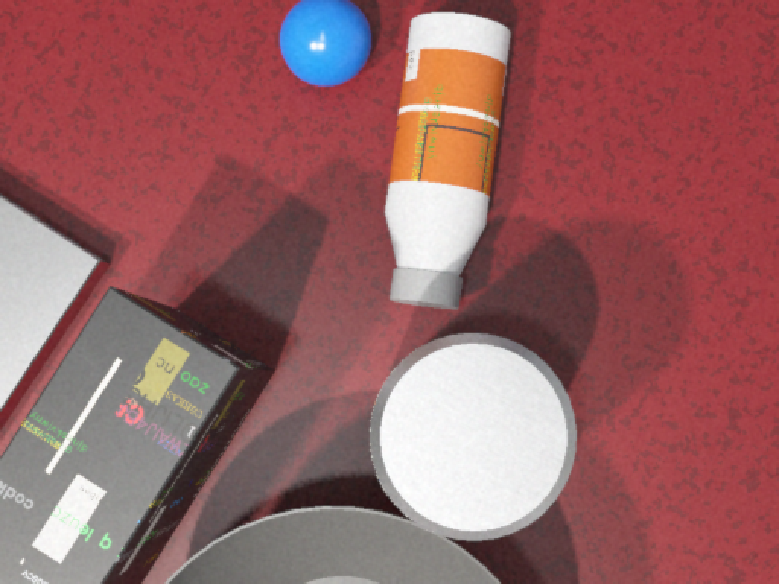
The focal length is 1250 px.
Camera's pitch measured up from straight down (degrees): 4
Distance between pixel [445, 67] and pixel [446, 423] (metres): 0.160
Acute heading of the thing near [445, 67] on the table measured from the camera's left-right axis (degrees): 82
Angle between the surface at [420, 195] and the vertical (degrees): 69
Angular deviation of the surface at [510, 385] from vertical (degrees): 90
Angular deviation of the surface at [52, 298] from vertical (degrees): 90
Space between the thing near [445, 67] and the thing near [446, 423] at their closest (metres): 0.014
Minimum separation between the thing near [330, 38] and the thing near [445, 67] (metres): 0.016
